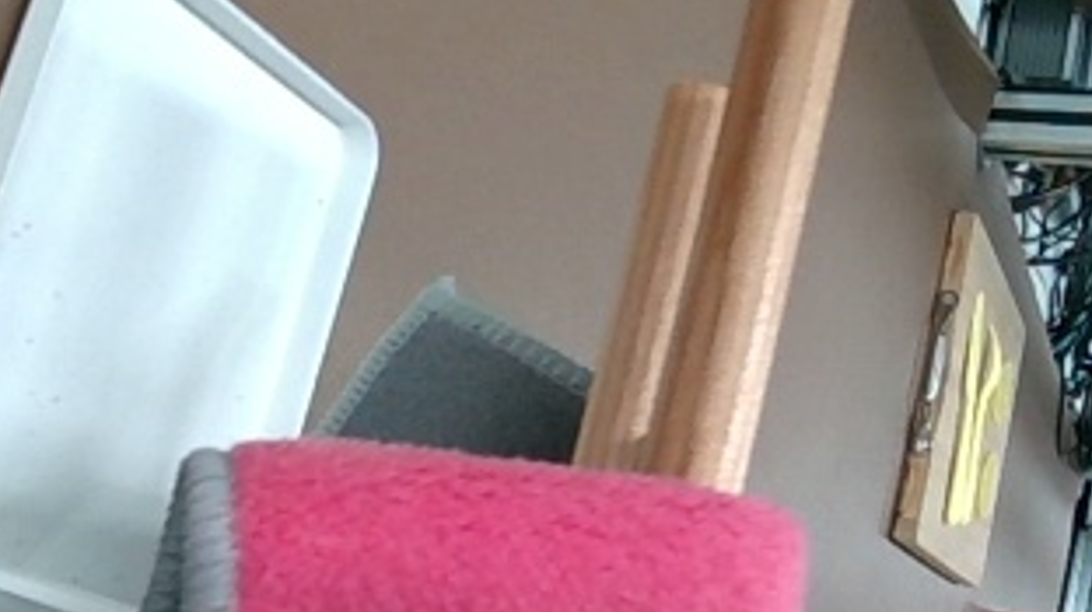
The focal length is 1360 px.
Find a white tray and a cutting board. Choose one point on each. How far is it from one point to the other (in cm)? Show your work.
White tray: pixel (127, 312), depth ≈ 27.6 cm
Cutting board: pixel (967, 379), depth ≈ 98.0 cm
Offset across the image ≈ 49.3 cm
Depth offset = 98.0 - 27.6 = 70.4 cm
Distance = √(offset across the image² + depth offset²) = √(49.3² + 70.4²) = 85.9 cm
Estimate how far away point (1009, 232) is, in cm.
114.4
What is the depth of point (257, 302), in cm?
30.8
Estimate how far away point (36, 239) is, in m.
0.25
